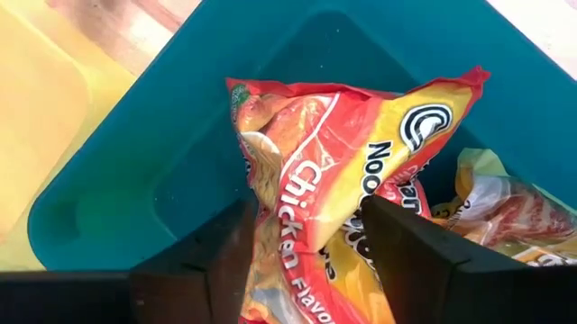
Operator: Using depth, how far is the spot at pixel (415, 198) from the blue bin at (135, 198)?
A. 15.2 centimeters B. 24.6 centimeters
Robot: A.
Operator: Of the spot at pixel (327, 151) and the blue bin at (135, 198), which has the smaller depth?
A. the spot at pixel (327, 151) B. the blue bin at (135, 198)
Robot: A.
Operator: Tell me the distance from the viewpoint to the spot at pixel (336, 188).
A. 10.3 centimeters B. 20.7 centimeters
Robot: A.
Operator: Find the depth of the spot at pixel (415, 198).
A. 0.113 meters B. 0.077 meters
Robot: A.
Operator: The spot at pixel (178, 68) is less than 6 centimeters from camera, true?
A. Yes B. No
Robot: B.
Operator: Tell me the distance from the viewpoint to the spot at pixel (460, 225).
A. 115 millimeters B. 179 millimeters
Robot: A.
